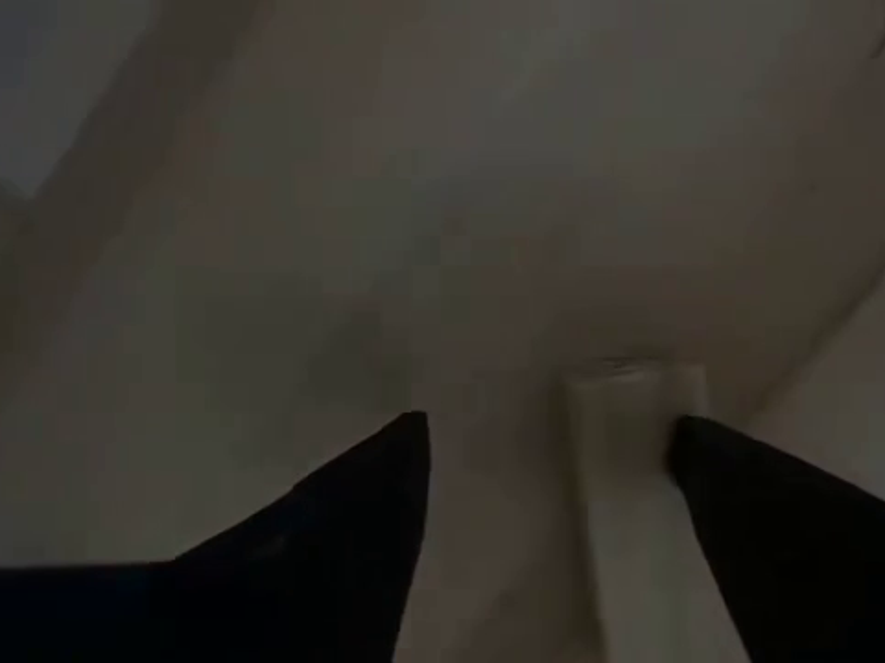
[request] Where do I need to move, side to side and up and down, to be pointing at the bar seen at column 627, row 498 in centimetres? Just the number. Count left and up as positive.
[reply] -1.2, -0.8
